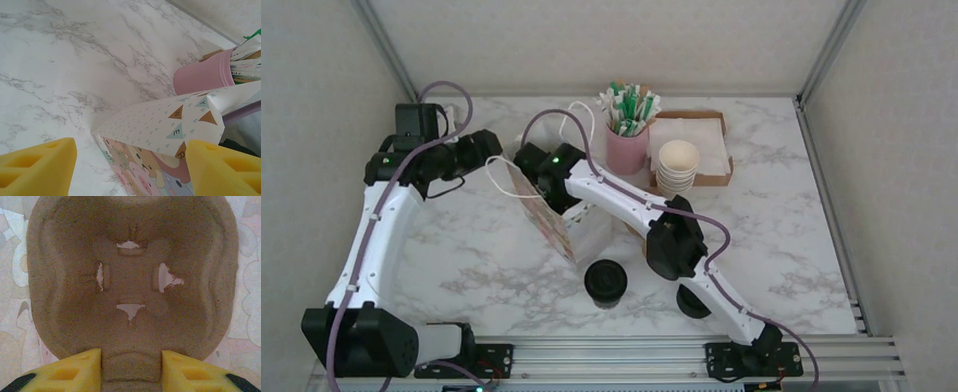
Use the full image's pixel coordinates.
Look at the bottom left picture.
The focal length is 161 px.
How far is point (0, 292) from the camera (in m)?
0.140
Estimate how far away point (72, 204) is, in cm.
8.1
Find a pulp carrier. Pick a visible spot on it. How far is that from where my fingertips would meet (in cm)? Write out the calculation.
Where the fingertips would meet: at (131, 356), depth ~ 9.3 cm
Pulp carrier: at (130, 277), depth ~ 12.4 cm
Forward = object depth - fingertip depth = 12.4 - 9.3 = 3.1 cm
Right of the fingertips ~ 0.0 cm
Down from the fingertips ~ -4.9 cm
Straight-line distance = sqrt(forward**2 + right**2 + down**2) = sqrt(3.1**2 + 0.0**2 + (-4.9)**2) = 5.8 cm
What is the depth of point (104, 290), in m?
0.123
